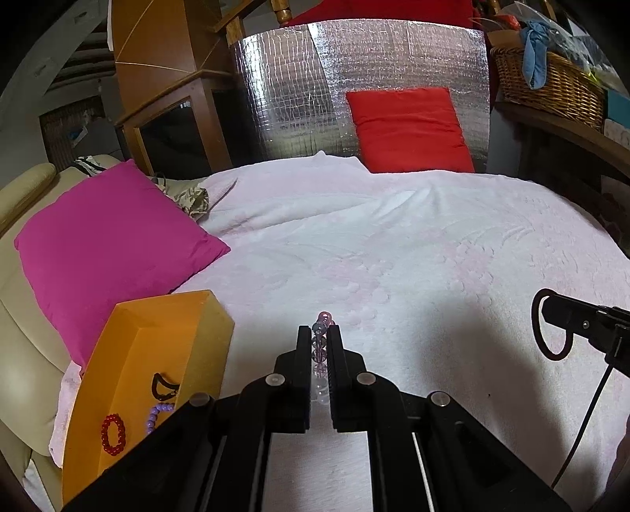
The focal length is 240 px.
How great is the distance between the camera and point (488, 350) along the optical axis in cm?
19.7

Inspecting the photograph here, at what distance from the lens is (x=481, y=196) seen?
0.45 meters

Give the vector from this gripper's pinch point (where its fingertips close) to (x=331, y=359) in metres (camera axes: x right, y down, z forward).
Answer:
(0.007, 0.001, -0.038)

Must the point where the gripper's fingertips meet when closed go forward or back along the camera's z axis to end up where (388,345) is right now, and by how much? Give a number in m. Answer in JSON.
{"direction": "forward", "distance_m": 0.101}

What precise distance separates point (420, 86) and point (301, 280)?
0.86 metres

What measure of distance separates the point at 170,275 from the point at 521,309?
0.53 meters

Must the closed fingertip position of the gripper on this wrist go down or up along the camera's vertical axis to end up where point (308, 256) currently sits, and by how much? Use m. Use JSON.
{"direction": "up", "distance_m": 0.055}

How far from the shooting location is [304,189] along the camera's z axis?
519 millimetres

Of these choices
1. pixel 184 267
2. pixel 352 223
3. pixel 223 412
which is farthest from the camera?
pixel 352 223

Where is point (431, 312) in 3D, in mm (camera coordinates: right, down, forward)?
(134, 48, 252)

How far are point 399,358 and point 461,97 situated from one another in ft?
3.21

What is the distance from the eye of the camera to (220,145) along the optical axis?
2.279 feet

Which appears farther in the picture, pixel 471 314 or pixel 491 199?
pixel 491 199

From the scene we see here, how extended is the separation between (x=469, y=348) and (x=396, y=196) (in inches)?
14.56

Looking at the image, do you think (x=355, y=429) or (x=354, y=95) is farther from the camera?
(x=354, y=95)

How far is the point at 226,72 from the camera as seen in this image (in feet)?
2.04

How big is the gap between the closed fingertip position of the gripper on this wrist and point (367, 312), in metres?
0.15

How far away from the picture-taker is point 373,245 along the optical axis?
367mm

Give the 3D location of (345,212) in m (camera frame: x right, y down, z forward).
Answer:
(0.061, -0.113, 0.466)

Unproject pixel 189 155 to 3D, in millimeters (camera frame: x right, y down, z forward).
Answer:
(-445, -409, 710)

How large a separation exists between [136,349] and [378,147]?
0.80 metres

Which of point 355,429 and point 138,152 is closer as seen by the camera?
point 355,429

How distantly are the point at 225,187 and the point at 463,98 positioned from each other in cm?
91.5

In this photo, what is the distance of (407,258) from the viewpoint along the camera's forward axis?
33.4cm

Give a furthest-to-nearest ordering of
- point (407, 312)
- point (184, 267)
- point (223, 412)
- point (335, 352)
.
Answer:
point (184, 267) → point (407, 312) → point (335, 352) → point (223, 412)

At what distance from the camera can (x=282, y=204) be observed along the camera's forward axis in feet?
1.66

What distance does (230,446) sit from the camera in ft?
0.15
